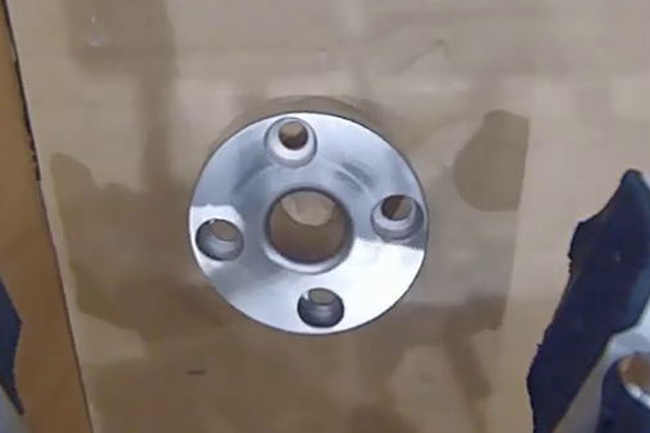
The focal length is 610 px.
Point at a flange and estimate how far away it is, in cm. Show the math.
Position in the image: (252, 195)
Opposite edges: (188, 223), (428, 223)
Size in the image = 428 - 188 = 240 px
Real size ~ 5.7 cm
Depth = focal length * real size / size in the image = 610 * 5.7 / 240 = 14.5 cm
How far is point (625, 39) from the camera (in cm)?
13.9
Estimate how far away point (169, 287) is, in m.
0.178
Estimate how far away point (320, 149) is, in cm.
13.8
